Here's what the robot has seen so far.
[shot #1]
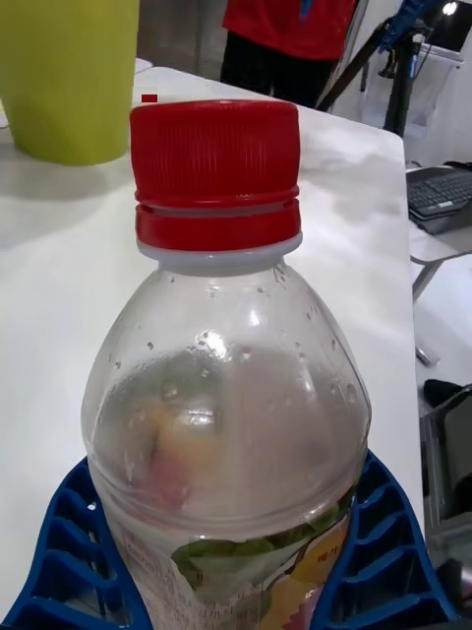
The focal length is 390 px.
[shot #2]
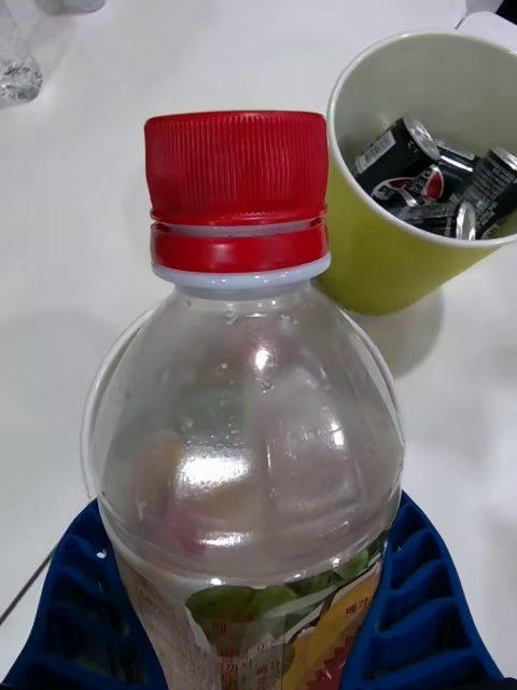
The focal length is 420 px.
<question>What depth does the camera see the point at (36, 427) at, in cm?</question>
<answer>Somewhere near 45.1 centimetres.</answer>
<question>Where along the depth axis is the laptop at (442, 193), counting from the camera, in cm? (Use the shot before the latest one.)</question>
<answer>101.0 centimetres or so.</answer>
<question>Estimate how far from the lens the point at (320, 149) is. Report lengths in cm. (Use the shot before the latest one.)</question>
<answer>71.2 centimetres or so.</answer>
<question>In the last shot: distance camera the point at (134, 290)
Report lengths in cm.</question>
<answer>Its depth is about 49.7 centimetres.</answer>
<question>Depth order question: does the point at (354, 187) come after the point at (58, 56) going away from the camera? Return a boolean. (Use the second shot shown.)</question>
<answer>false</answer>
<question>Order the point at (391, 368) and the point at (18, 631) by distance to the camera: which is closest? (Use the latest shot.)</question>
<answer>Closer: the point at (18, 631)</answer>
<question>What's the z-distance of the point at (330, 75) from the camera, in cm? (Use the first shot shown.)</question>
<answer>About 148.2 centimetres from the camera.</answer>
